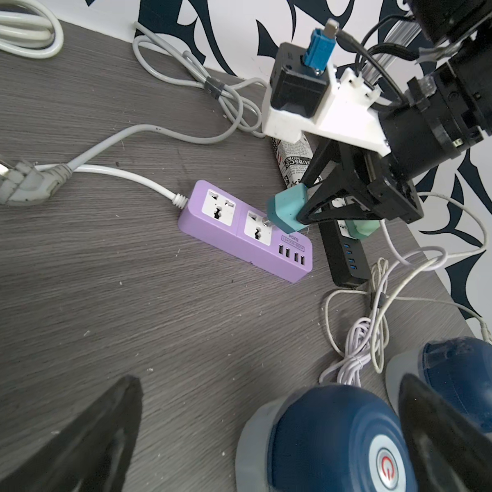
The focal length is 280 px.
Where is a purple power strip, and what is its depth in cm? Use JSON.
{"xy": [219, 219], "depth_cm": 28.4}
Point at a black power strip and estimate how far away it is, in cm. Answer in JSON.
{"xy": [350, 272], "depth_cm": 37.0}
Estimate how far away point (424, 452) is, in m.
0.081
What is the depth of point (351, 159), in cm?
21.3
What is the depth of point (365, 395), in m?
0.181
